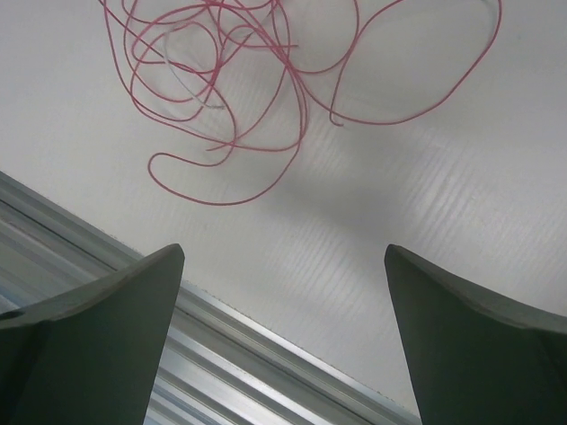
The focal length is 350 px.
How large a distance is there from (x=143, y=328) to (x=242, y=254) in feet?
0.448

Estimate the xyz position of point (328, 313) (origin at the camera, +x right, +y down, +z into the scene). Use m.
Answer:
(0.031, 0.069, 0.240)

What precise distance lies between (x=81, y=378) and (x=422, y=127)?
0.202m

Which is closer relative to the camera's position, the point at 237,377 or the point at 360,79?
the point at 360,79

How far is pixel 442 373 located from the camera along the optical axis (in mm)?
97

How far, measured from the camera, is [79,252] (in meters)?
0.277

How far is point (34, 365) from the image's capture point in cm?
6.3

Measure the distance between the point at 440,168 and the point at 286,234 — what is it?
0.343 feet

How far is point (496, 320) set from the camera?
7.3cm

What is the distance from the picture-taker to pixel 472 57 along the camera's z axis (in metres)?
0.195

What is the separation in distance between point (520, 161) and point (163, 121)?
0.224m

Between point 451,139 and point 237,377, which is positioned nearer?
point 451,139

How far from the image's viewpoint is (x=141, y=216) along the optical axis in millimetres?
257

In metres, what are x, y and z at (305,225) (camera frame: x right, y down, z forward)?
(0.014, 0.009, 0.232)

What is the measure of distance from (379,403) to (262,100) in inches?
8.80

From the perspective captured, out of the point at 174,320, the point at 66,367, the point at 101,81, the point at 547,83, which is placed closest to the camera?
the point at 66,367

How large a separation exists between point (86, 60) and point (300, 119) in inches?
6.20

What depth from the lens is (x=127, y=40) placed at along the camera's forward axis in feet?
0.773

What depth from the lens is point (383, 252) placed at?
0.224 m

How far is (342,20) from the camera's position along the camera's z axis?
0.675ft

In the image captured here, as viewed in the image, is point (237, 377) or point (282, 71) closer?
point (282, 71)

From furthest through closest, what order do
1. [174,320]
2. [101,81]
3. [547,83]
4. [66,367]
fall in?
[174,320], [101,81], [547,83], [66,367]

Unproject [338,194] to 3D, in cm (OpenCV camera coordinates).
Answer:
(3.5, -1.1, 22.4)
